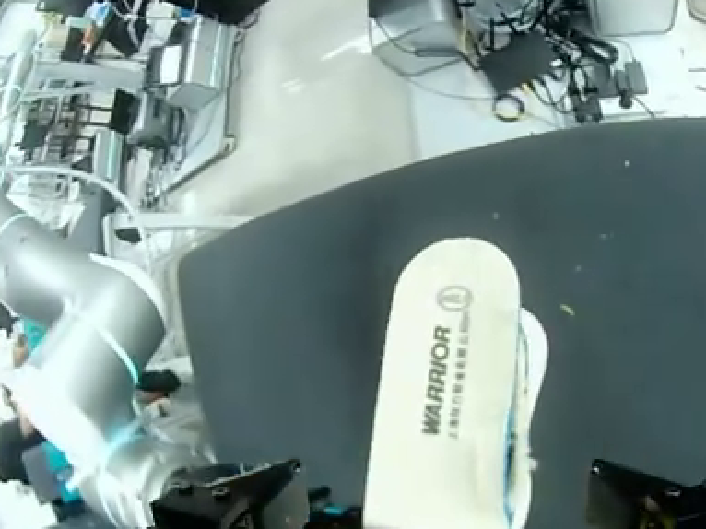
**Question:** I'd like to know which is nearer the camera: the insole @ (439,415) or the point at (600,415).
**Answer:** insole @ (439,415)

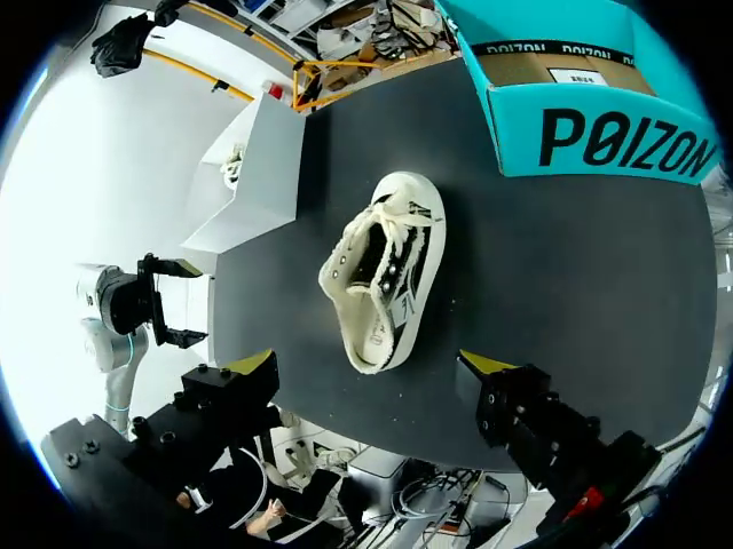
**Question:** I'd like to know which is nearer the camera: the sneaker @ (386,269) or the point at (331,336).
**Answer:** sneaker @ (386,269)

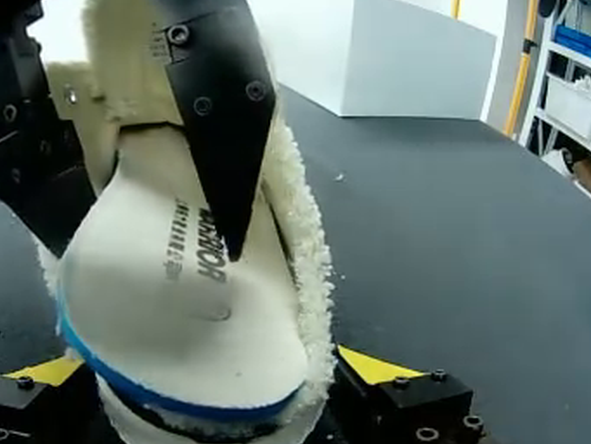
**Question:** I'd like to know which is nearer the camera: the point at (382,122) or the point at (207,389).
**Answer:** point at (207,389)

